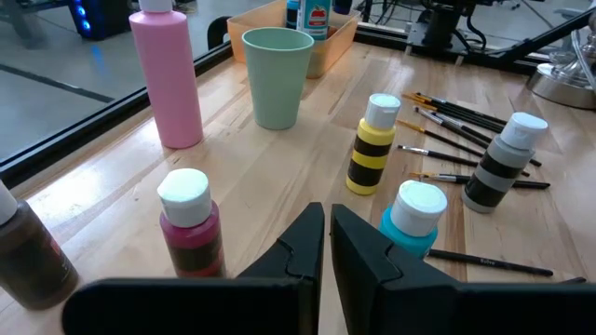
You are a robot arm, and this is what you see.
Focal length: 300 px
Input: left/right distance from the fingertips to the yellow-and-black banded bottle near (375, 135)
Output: 5.7 centimetres right.
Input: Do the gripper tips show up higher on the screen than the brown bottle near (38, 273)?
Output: Yes.
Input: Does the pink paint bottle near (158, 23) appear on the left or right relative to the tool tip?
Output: Left.
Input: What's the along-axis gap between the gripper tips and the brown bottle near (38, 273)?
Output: Approximately 5.8 centimetres.
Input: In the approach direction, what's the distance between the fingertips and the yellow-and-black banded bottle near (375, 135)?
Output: Approximately 16.8 centimetres.
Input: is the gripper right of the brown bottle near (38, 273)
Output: Yes.
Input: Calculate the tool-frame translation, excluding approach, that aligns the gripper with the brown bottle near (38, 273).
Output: 17.6 centimetres left / 7.0 centimetres down.
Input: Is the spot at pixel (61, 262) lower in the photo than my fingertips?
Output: Yes.
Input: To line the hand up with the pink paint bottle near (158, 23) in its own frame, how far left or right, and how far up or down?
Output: 13.6 centimetres left / 8.7 centimetres up.
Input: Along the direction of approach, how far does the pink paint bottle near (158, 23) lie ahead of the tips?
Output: Approximately 19.5 centimetres.
